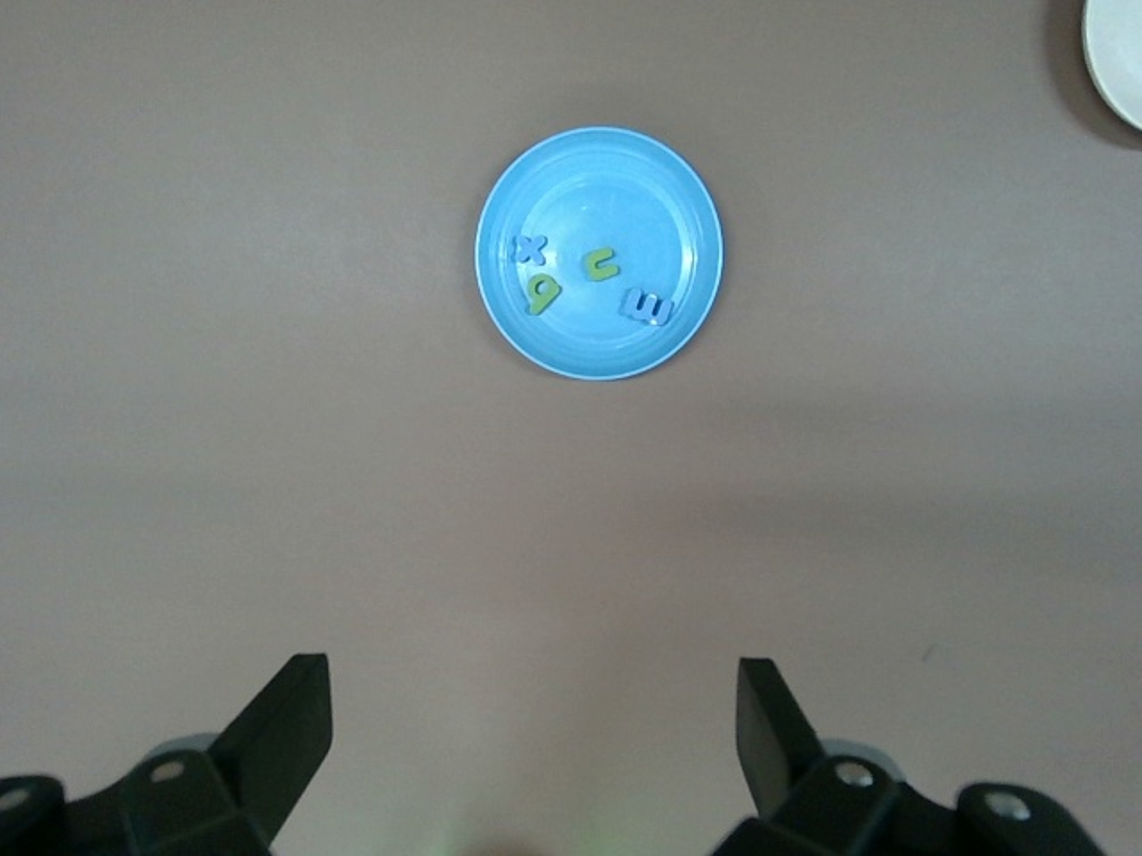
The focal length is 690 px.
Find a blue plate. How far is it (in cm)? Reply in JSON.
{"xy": [600, 177], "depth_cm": 56.6}
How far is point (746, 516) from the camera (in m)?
0.617
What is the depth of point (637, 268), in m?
0.578
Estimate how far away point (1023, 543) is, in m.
0.617
